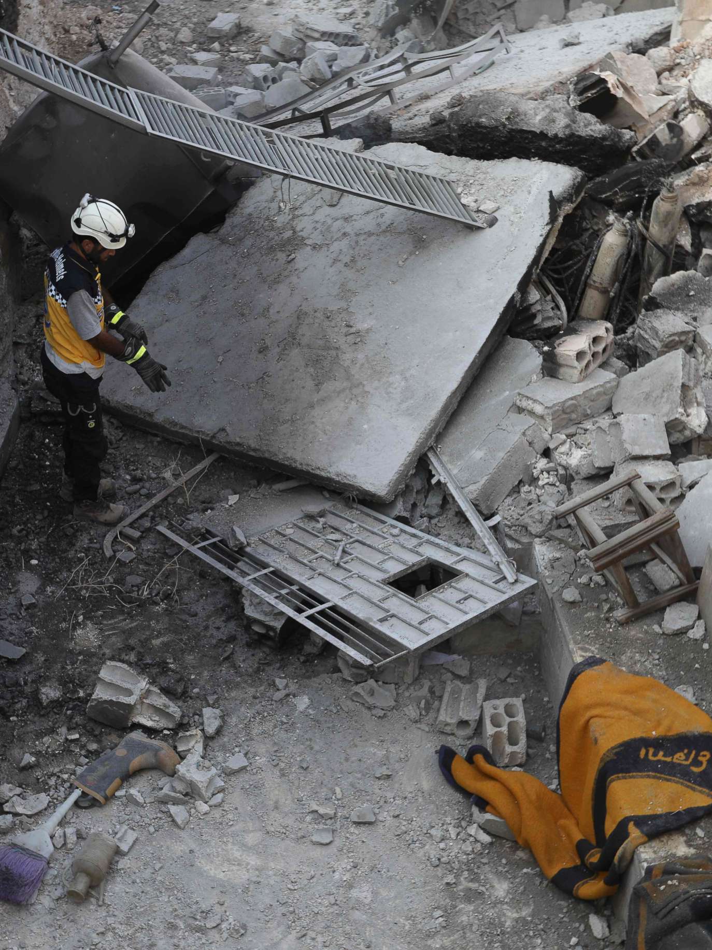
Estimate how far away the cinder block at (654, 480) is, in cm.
535.2
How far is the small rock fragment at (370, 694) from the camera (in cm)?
539.5
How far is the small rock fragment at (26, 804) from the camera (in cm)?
498.8
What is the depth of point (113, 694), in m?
5.344
